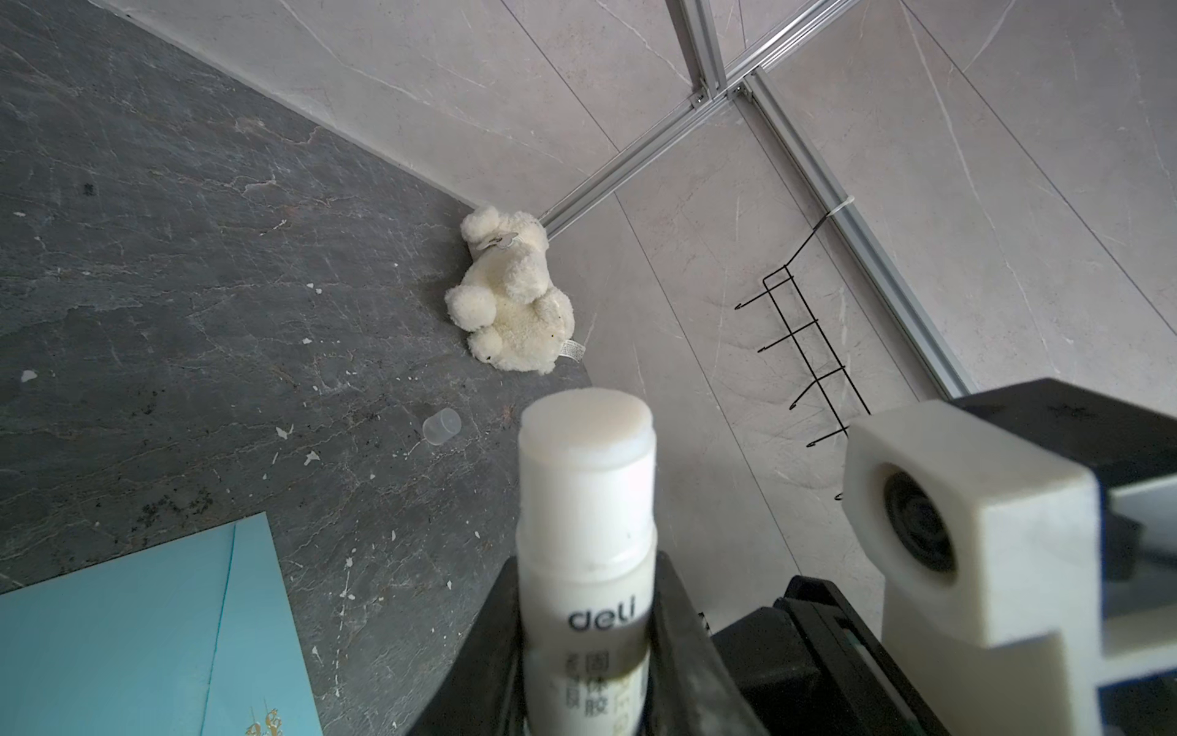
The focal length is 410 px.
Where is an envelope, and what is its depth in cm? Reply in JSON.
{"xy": [153, 642], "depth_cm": 19.3}
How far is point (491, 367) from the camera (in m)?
0.52
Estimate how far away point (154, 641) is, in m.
0.19
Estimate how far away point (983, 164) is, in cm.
56.4
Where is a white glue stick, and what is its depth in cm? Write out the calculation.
Pixel: (586, 535)
Endpoints: (518, 562), (655, 562)
Span in pixels = 655 - 518 = 137 px
Physical span ≈ 2.3 cm
Distance from the camera = focal length · physical span / span in pixels = 410 · 2.3 / 137 = 6.9 cm
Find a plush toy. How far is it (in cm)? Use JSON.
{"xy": [504, 302], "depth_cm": 48.6}
